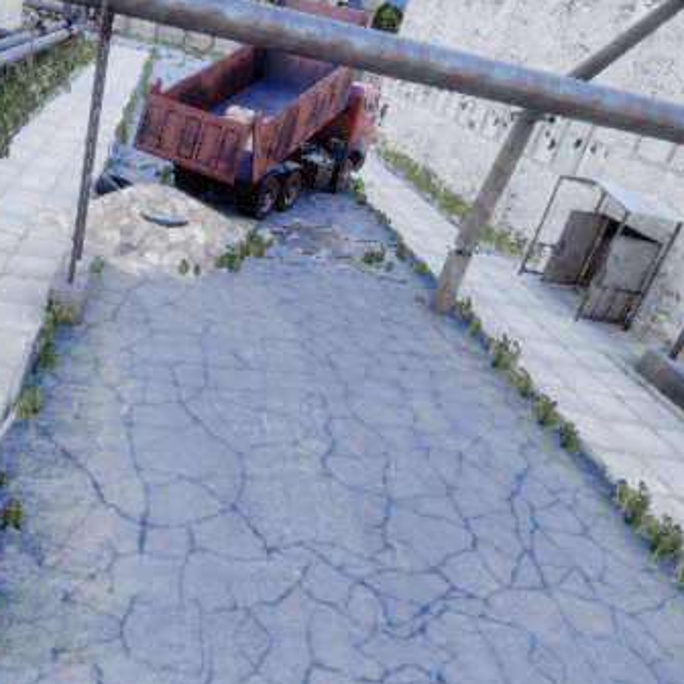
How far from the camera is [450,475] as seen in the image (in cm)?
978

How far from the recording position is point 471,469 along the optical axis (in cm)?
1009

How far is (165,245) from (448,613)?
9.15 m

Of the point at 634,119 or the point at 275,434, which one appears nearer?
the point at 275,434

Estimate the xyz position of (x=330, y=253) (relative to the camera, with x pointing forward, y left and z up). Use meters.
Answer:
(16.97, 0.37, 2.35)

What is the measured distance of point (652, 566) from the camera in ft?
30.9

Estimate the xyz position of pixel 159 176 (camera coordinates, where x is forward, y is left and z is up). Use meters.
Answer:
(19.15, 5.65, 5.16)

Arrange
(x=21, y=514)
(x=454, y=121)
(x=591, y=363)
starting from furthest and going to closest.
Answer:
(x=454, y=121), (x=591, y=363), (x=21, y=514)

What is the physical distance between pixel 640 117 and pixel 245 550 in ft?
28.9

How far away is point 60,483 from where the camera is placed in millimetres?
7128

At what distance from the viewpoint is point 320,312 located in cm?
1349

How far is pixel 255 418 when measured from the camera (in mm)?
9470

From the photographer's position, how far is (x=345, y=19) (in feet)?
61.9

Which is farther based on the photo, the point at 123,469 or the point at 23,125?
the point at 23,125

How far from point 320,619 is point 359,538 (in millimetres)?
1364

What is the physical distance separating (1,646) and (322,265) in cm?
1182

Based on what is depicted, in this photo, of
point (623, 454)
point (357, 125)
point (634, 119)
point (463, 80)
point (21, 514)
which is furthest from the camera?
point (357, 125)

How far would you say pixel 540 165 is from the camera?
22.3m

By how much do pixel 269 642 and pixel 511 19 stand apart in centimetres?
2510

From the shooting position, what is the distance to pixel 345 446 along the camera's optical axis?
956 cm

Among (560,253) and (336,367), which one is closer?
(336,367)

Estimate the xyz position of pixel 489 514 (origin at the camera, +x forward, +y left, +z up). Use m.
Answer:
(9.27, -1.86, -2.22)

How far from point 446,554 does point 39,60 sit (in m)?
35.1
